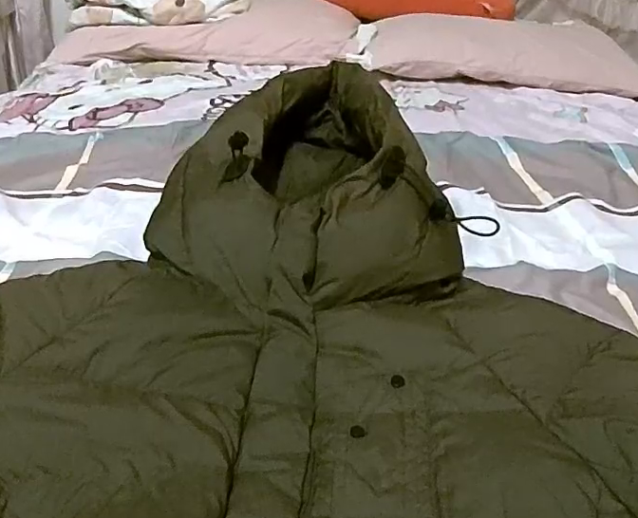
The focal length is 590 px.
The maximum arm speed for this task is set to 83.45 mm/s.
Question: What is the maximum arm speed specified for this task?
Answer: 83.45 mm/s

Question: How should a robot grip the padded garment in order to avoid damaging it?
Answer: Gently, by a thick fold of fabric.

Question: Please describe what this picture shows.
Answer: An olive-green hooded puffer jacket is laid out on a bed with patterned bedding and pink pillows.

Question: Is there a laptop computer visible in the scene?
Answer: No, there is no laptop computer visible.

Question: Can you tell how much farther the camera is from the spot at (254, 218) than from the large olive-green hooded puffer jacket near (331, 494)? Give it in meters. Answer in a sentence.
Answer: Measured from the camera, the spot at (254, 218) sits behind the large olive-green hooded puffer jacket near (331, 494) by 0.139 m.

